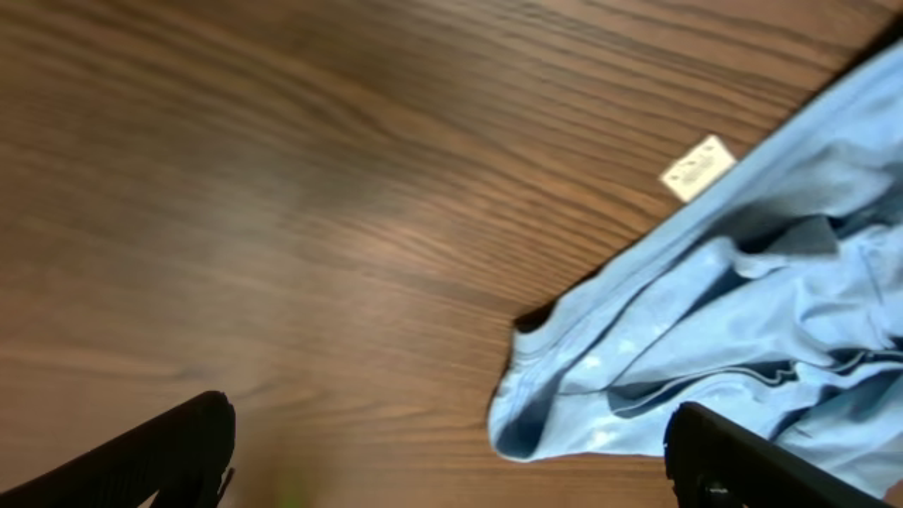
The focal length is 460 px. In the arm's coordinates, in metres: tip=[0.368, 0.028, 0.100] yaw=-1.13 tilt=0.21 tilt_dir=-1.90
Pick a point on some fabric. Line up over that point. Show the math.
Fabric: at (738, 316)
Spot straight below the gripper: (410, 184)
Offset right in the picture ≈ 0.169 m
Offset up in the picture ≈ -0.078 m
Picture right, in the arm's axes = (cos(yaw), sin(yaw)) = (cos(-1.13), sin(-1.13)) = (0.427, -0.904)
Picture up, in the arm's axes = (-sin(yaw), cos(yaw)) = (0.904, 0.427)
Move = offset right * picture right + offset up * picture up = 0.169 * (0.427, -0.904) + (-0.078) * (0.904, 0.427) = (0.002, -0.186) m
Goal = tip + move = (0.368, 0.028) + (0.002, -0.186) = (0.370, -0.158) m
Length of the move = sqrt(0.002^2 + (-0.186)^2) = 0.186 m
Already lined up (within 0.02 m)? 0.186 >= 0.02, so no
